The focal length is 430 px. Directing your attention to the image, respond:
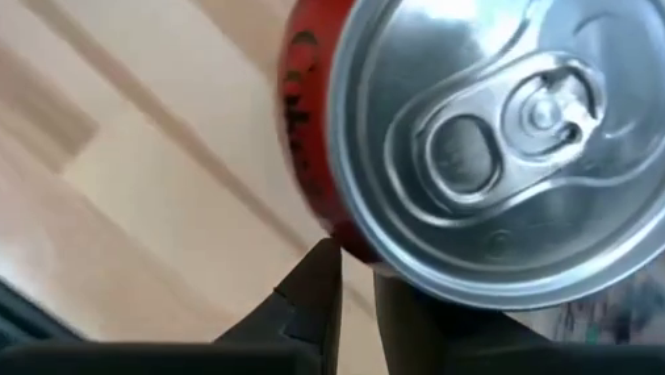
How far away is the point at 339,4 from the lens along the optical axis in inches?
2.13

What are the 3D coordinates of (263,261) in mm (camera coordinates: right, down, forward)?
(-31, 33, 190)

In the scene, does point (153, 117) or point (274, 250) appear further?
point (274, 250)

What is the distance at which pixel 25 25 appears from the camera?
0.147 metres

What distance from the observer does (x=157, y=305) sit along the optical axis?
0.189m

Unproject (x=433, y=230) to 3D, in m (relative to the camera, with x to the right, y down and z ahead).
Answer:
(0.014, 0.006, 0.062)

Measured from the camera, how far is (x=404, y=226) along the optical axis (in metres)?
0.061

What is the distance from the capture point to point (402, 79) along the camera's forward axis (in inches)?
2.16

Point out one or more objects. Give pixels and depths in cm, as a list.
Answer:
- red can (467, 130): 5.8 cm

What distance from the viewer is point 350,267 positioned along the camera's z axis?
19.7 cm

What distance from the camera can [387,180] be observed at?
5.9 centimetres

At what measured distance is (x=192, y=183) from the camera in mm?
174

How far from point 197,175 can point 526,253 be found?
0.454 ft

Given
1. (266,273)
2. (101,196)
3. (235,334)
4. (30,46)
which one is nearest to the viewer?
(235,334)

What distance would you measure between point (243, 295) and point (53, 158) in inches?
3.83

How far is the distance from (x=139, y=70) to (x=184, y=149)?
3.4 cm

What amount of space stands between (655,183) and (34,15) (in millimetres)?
184

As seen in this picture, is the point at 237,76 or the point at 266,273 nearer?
the point at 237,76
